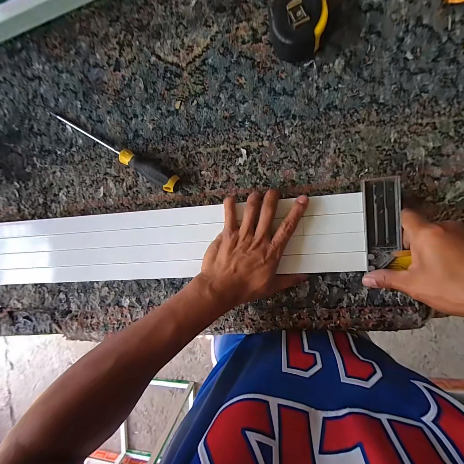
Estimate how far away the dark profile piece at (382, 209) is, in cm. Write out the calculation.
Opposite edges: (382, 177), (384, 249)
Real span across the line of sight ≈ 8.9 cm
Apparent span = √((384 − 382)² + (249 − 177)²) = 72 px
Focal length ≈ 230 px
Depth = focal length × real span / apparent span = 230 × 8.9 / 72 = 28.4 cm
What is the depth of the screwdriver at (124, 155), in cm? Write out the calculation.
Opposite edges: (51, 112), (179, 188)
Real span across the line of sight ≈ 22.4 cm
Apparent span = √((179 − 51)² + (188 − 112)²) = 149 px
Depth = focal length × real span / apparent span = 230 × 22.4 / 149 = 34.6 cm
